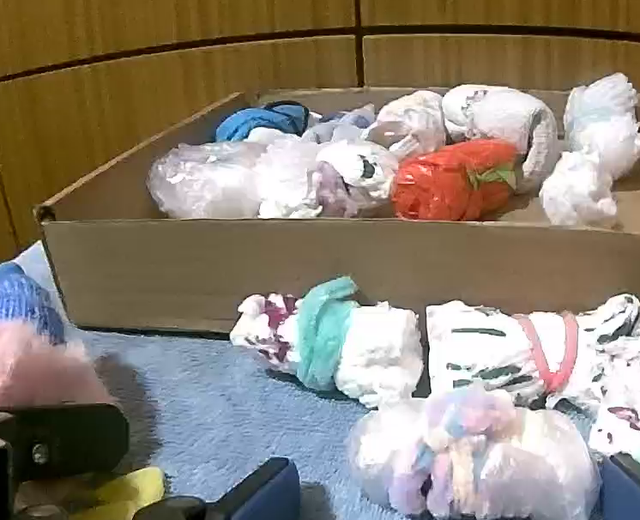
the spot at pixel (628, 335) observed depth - 17 cm.
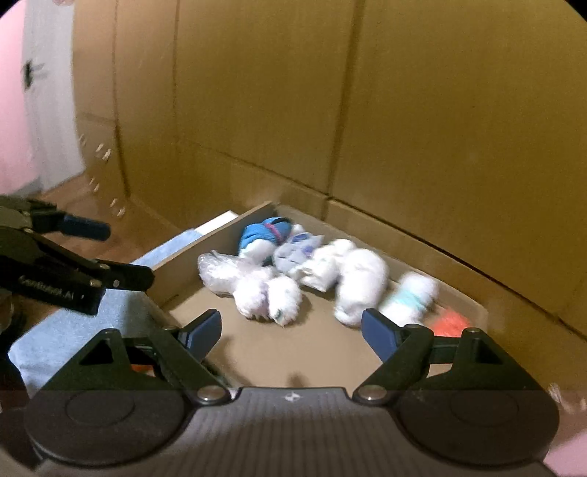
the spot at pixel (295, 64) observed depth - 26 cm.
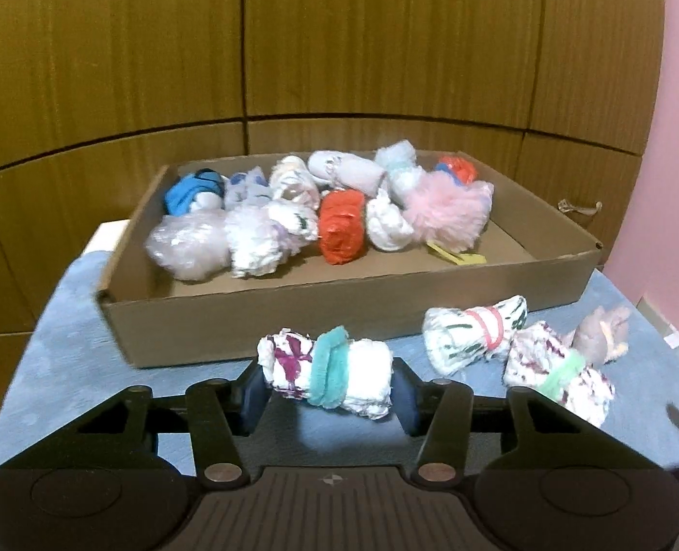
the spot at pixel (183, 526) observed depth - 4 cm.
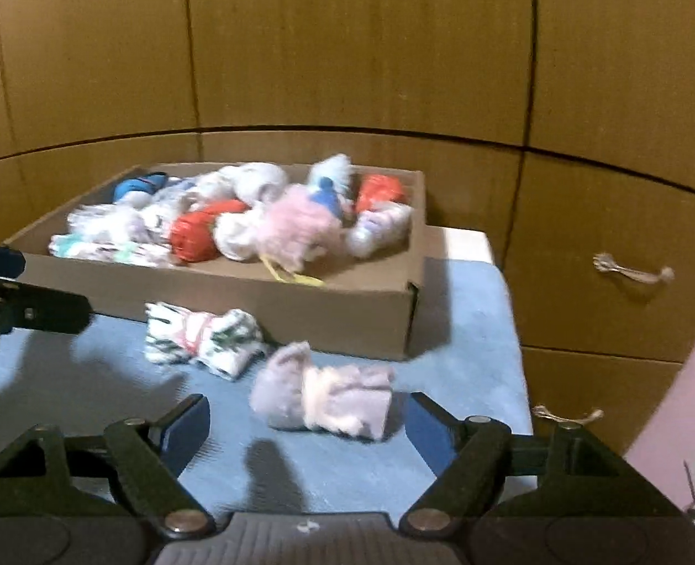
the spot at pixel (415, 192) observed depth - 34 cm.
